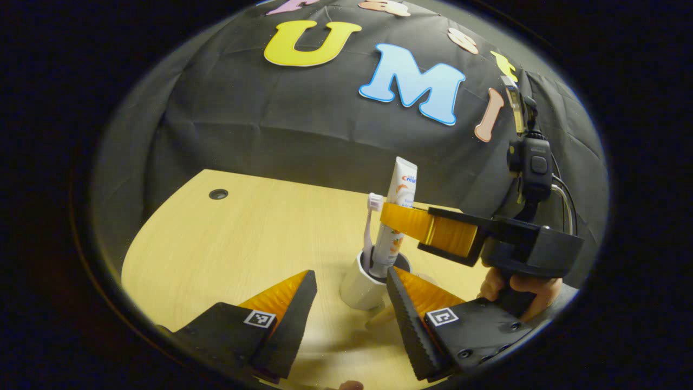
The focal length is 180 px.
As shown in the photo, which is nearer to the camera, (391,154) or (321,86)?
(321,86)

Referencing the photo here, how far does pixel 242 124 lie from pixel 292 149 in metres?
0.208

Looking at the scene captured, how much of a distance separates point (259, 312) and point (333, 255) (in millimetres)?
295

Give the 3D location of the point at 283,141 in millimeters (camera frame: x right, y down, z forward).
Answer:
(-207, -218, 518)

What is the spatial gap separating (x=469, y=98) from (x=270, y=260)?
0.881 metres

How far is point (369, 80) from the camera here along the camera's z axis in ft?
1.385

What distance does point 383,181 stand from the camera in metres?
0.664

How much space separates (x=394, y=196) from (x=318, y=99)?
457 mm

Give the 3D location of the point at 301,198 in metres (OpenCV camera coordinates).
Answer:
(-0.138, -0.002, 0.522)

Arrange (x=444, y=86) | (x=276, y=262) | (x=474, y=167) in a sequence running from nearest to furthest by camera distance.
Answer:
(x=276, y=262) → (x=444, y=86) → (x=474, y=167)

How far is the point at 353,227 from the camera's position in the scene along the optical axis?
18.12 inches

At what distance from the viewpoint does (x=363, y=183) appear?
0.659 metres

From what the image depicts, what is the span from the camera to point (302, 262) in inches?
12.21

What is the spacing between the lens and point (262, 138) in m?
0.498

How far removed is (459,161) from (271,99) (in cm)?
78.6

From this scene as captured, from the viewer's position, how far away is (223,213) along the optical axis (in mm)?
352

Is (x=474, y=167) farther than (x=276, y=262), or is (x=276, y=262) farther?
(x=474, y=167)

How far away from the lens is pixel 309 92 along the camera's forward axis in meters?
0.428

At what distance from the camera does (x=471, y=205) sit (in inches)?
30.87

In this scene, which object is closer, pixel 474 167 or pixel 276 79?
pixel 276 79

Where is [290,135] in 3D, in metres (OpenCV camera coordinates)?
(-0.183, -0.236, 0.509)

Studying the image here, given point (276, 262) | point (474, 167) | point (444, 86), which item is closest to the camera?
point (276, 262)

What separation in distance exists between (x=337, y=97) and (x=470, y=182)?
757mm
